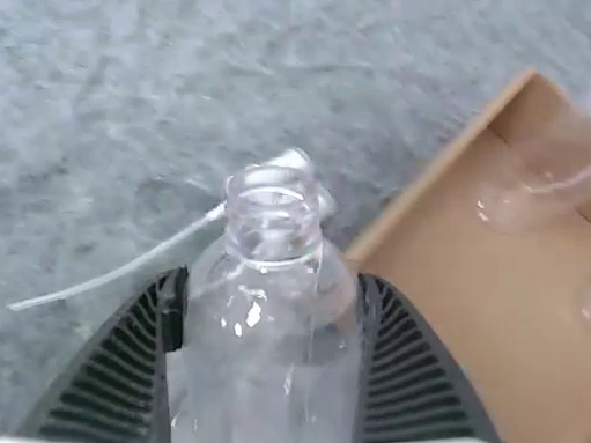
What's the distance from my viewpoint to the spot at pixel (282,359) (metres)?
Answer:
Roughly 0.127 metres.
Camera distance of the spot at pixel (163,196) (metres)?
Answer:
Roughly 0.252 metres.
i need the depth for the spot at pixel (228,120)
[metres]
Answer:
Roughly 0.271 metres.
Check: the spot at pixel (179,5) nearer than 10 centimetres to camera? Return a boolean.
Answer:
False
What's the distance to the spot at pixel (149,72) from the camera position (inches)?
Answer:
Roughly 10.6 inches.
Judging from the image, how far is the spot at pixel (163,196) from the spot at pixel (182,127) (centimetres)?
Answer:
Roughly 3.8 centimetres.
